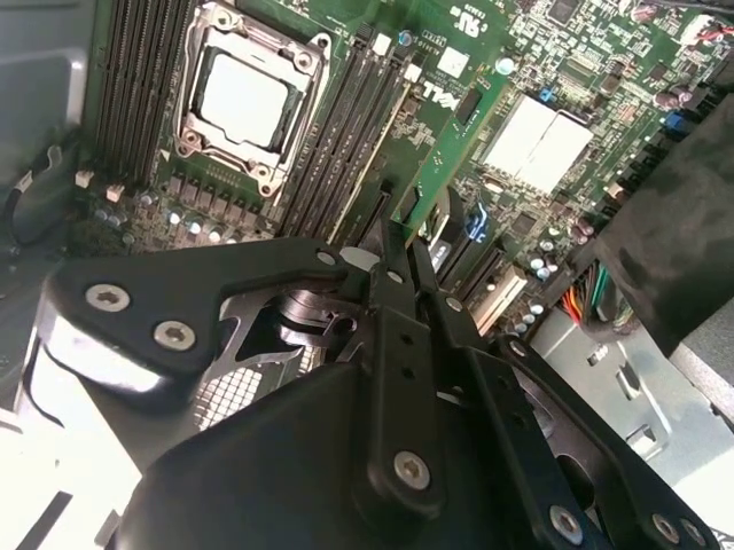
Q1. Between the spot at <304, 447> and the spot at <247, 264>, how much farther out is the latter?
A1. about 0.030 m

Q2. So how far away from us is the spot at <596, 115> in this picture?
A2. about 0.247 m

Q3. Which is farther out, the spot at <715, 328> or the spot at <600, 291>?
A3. the spot at <600, 291>

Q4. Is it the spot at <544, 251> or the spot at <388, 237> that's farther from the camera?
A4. the spot at <544, 251>

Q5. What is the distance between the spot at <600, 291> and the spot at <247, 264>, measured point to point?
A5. about 0.230 m

